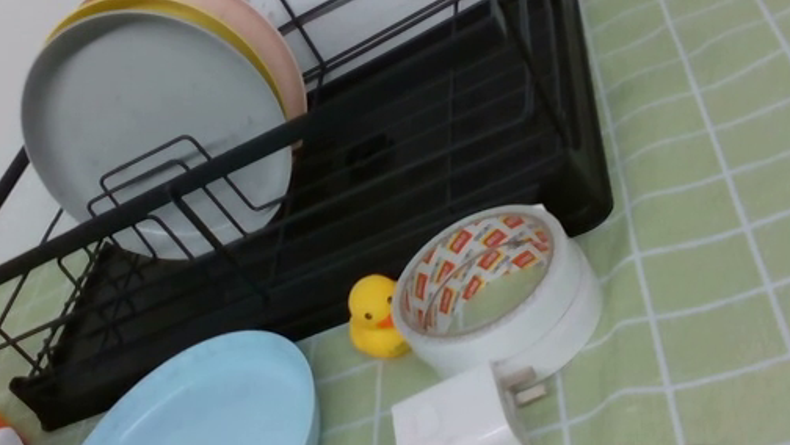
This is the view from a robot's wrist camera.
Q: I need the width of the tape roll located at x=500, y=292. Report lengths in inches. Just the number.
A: 3.7
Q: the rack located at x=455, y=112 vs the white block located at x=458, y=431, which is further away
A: rack
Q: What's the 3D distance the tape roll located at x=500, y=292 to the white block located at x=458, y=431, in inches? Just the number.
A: 4.6
